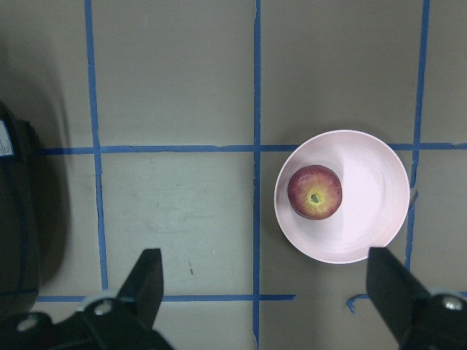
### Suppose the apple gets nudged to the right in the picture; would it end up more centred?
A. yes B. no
B. no

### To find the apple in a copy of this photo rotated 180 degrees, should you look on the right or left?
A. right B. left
B. left

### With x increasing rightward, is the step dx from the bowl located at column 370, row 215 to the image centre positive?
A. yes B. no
B. no

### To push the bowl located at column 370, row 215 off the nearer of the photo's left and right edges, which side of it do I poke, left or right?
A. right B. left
B. left

